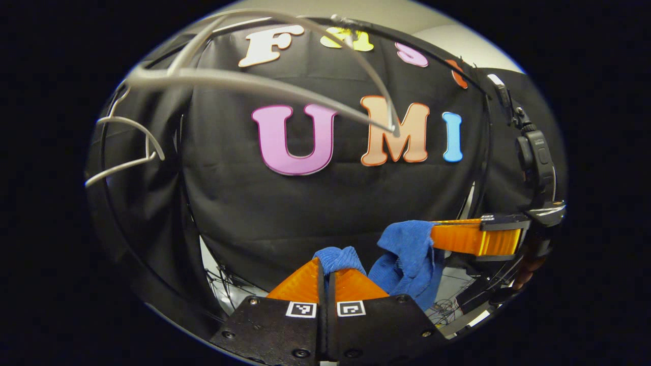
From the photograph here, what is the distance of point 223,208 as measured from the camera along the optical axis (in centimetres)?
53.8

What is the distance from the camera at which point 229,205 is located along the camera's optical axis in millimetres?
541

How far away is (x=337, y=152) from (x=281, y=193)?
255mm

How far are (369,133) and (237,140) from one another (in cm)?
46.0

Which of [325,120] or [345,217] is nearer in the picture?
[325,120]

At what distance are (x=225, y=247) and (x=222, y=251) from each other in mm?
61

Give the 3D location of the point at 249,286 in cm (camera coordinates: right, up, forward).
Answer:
(-49.9, -75.2, 79.1)

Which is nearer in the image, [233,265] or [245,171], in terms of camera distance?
[245,171]

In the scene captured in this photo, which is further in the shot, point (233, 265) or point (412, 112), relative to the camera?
point (233, 265)

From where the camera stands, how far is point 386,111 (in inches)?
18.77

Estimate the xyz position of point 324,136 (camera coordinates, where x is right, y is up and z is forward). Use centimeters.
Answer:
(-0.5, 18.6, 51.5)

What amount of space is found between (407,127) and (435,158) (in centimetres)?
21.1

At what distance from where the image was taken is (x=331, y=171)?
1.814 feet

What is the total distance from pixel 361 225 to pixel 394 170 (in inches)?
10.98

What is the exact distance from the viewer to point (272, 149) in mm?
510

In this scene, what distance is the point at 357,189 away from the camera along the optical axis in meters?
0.580

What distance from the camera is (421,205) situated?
0.620 metres

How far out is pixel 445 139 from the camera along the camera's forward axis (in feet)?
1.852

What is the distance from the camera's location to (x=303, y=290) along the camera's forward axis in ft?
0.264

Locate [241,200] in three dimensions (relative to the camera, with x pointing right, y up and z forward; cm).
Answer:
(-31.1, -6.1, 54.3)

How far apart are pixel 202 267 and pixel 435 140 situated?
1.244m
